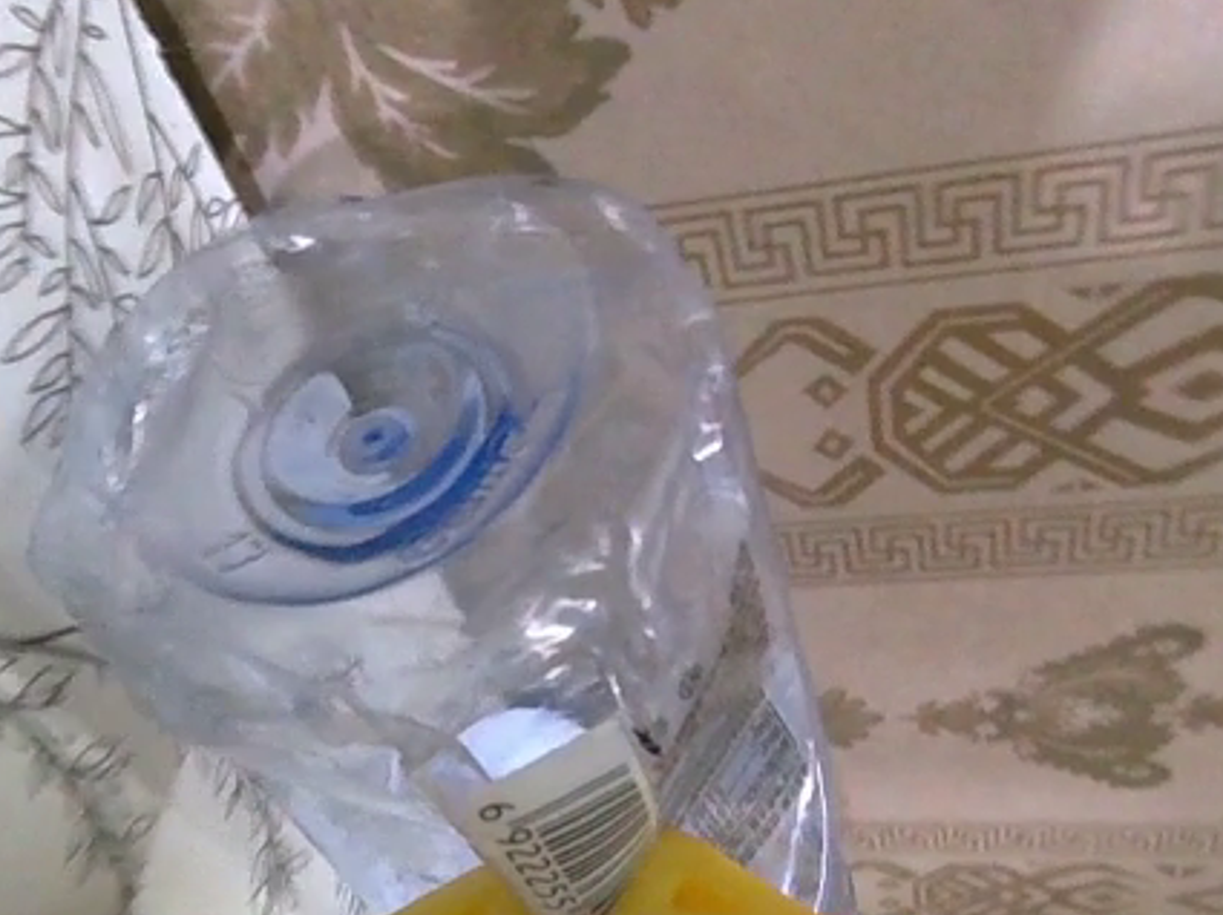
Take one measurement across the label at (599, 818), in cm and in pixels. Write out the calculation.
True size: about 1.3 cm
Endpoints: (515, 885), (646, 782)
Size in pixels = sqrt((646 - 515)^2 + (885 - 782)^2) = 167 px
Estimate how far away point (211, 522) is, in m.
0.094
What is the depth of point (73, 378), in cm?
9.4
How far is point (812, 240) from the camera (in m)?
0.119
